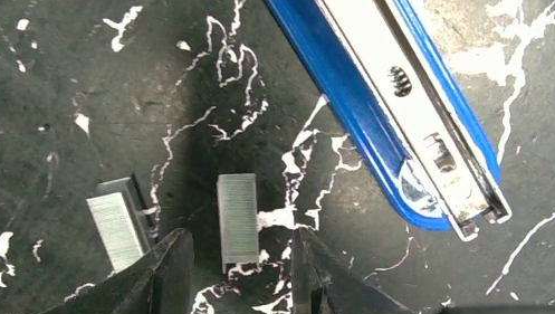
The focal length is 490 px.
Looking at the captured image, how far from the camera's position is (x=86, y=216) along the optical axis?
170 millimetres

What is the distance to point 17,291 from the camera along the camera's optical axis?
18.0cm

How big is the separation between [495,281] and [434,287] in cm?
2.2

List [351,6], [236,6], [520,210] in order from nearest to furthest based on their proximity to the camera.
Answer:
[351,6], [236,6], [520,210]

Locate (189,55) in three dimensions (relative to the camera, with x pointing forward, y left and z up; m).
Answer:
(0.154, 0.028, 0.032)

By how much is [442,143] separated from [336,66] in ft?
0.12

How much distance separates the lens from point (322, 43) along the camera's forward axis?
14.2cm

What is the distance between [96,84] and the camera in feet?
0.51

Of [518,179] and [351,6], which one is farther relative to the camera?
[518,179]

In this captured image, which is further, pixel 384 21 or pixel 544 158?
pixel 544 158

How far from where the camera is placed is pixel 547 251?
0.18m

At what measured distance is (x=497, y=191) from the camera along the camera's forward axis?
0.428 feet

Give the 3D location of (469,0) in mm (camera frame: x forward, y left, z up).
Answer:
(150, -58, 47)

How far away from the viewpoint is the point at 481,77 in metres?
0.16

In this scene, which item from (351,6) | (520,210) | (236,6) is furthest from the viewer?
(520,210)

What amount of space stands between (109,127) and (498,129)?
12.9 centimetres

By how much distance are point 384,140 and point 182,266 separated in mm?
73

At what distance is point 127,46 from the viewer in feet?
0.50

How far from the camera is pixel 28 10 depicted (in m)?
0.15

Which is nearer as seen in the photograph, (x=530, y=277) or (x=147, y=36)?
(x=147, y=36)

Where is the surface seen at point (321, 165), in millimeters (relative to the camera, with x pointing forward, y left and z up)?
(166, -15, -3)

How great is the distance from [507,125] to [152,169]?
0.393ft

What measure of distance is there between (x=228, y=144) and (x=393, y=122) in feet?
0.19
